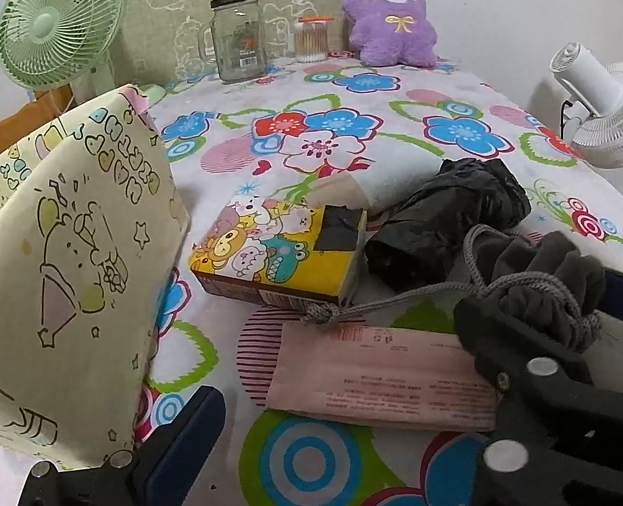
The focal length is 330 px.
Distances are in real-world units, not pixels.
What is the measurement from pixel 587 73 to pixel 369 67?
432 mm

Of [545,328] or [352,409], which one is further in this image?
[352,409]

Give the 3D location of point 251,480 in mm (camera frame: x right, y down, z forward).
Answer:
(-25, 81, 99)

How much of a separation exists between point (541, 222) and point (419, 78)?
310 millimetres

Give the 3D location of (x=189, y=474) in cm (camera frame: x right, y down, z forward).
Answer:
(-3.8, 6.1, 7.5)

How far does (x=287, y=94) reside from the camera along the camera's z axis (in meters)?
0.368

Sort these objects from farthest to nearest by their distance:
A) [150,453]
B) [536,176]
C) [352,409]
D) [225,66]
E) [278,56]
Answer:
[278,56], [225,66], [536,176], [352,409], [150,453]

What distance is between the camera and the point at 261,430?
113 mm

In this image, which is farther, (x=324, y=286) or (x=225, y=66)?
(x=225, y=66)

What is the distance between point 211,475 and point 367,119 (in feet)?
0.969

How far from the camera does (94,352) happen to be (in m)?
0.098

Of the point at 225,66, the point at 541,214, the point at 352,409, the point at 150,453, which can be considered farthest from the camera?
the point at 225,66

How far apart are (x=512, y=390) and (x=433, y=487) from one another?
0.055m

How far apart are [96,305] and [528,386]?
0.447ft

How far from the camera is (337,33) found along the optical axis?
0.528 m

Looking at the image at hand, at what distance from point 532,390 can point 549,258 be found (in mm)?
66

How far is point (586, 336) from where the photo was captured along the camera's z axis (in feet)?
0.263

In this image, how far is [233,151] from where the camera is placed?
27.2 centimetres

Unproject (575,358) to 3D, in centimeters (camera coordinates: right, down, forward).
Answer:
(6.0, 2.3, 5.5)

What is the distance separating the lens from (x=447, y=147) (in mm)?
245

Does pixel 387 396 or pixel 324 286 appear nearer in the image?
pixel 387 396

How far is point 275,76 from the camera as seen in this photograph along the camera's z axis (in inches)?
17.51
